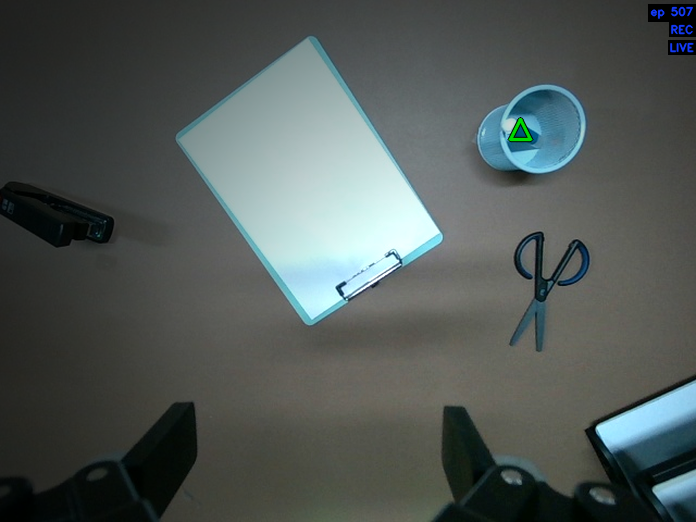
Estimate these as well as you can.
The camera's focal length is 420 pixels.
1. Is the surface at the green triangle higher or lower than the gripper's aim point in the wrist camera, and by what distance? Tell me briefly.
Just 17.2 cm up.
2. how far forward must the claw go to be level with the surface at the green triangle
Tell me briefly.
Around 31.8 cm forward.
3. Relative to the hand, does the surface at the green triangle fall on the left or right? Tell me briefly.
Right, I think.
